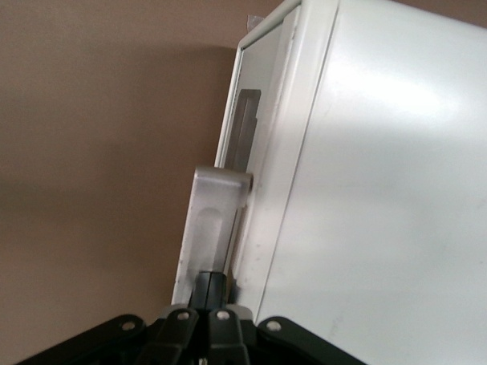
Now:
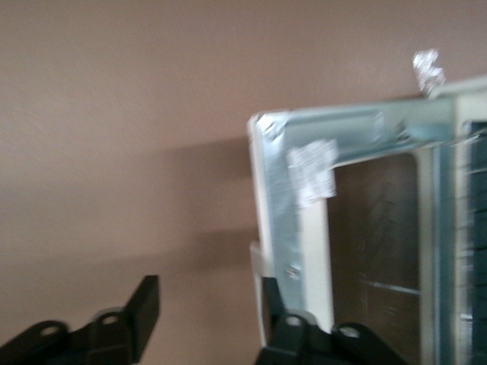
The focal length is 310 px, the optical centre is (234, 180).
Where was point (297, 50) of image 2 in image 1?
out of view
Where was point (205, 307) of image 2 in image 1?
[17, 175]
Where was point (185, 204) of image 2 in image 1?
[15, 75]
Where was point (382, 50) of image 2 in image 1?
[225, 1]
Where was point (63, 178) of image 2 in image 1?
out of view
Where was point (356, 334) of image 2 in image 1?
on the gripper
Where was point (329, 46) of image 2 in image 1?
out of view
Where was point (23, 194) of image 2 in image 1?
out of view
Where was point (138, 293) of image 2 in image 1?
on the gripper
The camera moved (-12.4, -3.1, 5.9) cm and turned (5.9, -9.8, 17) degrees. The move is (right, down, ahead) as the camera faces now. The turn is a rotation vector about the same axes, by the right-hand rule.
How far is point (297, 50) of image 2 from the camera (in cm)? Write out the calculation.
In image 1: out of view, so can't triangulate
Depth by eye ≈ 24.8 cm
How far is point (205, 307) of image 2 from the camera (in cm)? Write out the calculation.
In image 1: (17, 175)
Lens distortion: small
Corrected for the turn = (17, 175) rotated by (-5.9, 9.8, -17) degrees = (97, 257)
Shift in x = 97 - 205 = -108 px
Pixels from centre = 97 - 234 = -137 px
Depth = (focal length × move right - pixels from centre × move ahead) / shift = (310 × (-12.4) - (-137) × 5.9) / (-108) = (-3844 - (-808.3)) / (-108) = -3035.7 / (-108) = 28.1 cm
